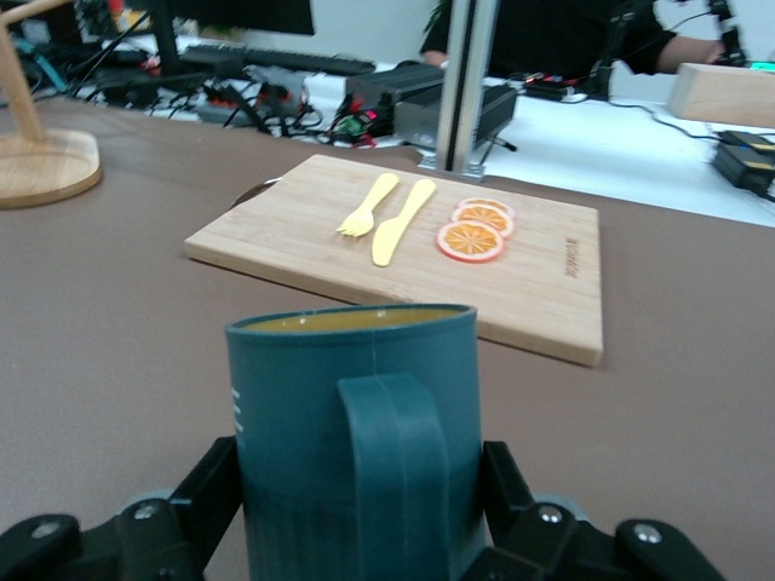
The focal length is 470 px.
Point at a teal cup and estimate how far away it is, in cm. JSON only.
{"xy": [356, 398], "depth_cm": 10.9}
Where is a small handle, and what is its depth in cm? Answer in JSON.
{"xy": [400, 447], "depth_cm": 10.5}
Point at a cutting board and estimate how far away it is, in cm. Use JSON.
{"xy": [537, 295], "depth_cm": 35.1}
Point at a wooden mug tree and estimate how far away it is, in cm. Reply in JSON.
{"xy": [50, 166], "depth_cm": 50.3}
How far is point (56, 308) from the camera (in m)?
0.329
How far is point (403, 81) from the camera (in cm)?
78.7
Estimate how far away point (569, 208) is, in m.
0.487
